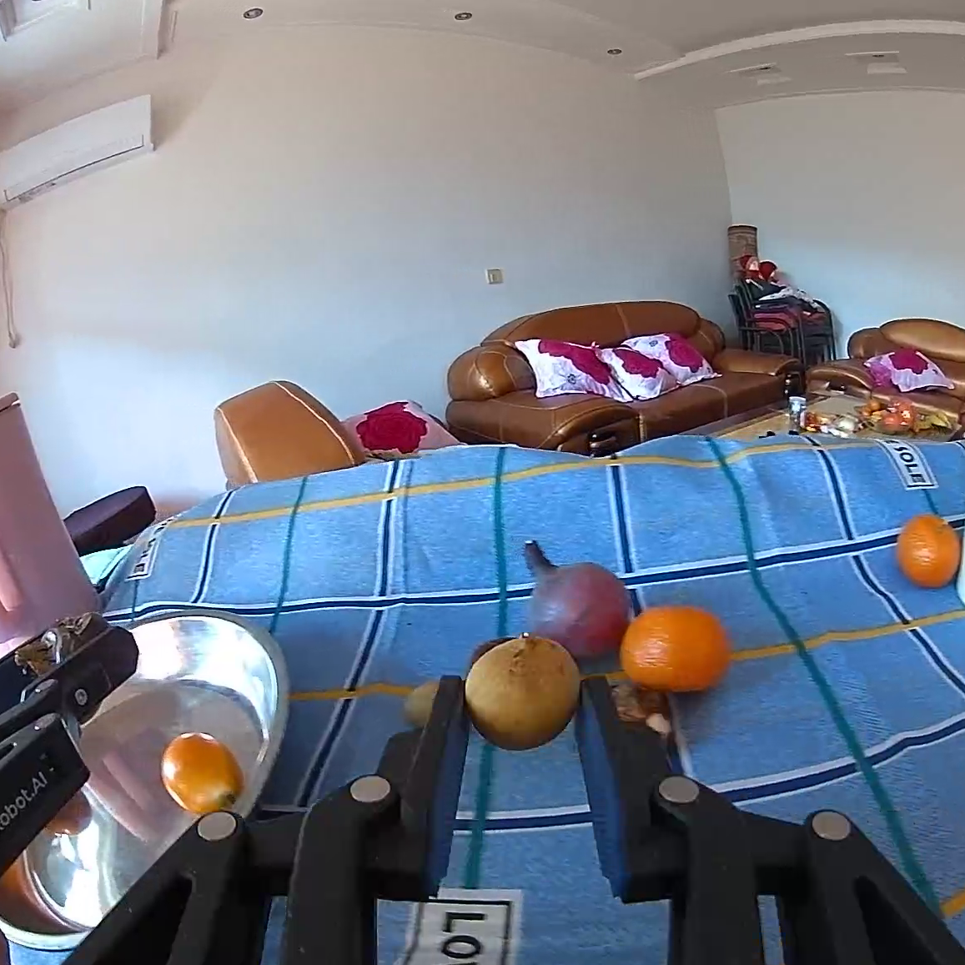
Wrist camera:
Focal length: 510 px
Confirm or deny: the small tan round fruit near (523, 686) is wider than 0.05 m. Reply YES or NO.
NO
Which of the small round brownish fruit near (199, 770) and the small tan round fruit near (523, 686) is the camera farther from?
the small round brownish fruit
